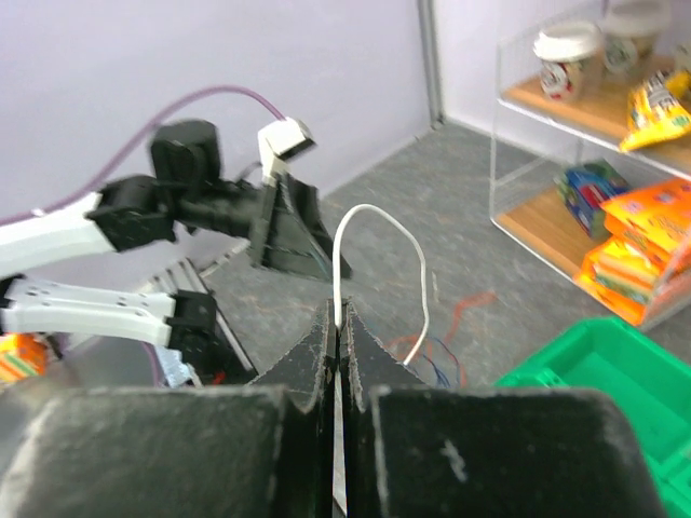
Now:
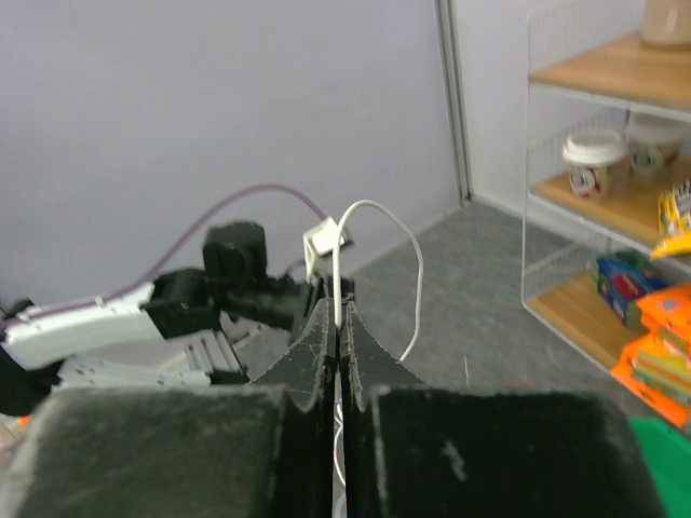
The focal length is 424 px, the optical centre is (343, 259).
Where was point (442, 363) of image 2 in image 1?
[410, 279]
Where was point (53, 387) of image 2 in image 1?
[2, 311]
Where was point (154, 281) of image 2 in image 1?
[100, 190]
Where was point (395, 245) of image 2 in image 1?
[364, 170]
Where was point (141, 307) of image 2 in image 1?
[87, 216]
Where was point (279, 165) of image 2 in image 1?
[237, 80]
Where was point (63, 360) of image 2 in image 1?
[9, 280]
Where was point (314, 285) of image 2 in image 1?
[272, 185]
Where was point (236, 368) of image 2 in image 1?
[202, 291]
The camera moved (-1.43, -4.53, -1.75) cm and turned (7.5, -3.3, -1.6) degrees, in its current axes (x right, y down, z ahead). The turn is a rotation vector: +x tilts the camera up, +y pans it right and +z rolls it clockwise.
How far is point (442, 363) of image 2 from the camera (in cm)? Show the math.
Same point in image 1: (410, 279)
Lens distortion: small
With the camera's turn undone = (410, 279) rotated by (-7.5, 3.3, 1.6) degrees = (435, 338)
Parallax in y = 338 - 363 = -25 px
Pixels from centre = 338 - 259 = 79 px
Depth = (focal length × move down - pixels from centre × move ahead) / parallax = (424 × (-4.53) - 79 × (-1.75)) / (-25) = (-1920.72 - (-138.25)) / (-25) = -1782.47 / (-25) = 71.3 cm
